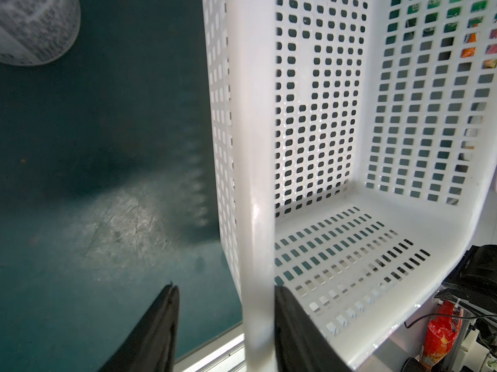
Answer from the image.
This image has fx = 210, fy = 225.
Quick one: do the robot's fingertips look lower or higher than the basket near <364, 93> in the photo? Lower
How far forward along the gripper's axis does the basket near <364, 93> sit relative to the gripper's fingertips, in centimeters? 18.0 cm
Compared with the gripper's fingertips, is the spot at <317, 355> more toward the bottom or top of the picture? Bottom
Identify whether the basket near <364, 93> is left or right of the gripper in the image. Right
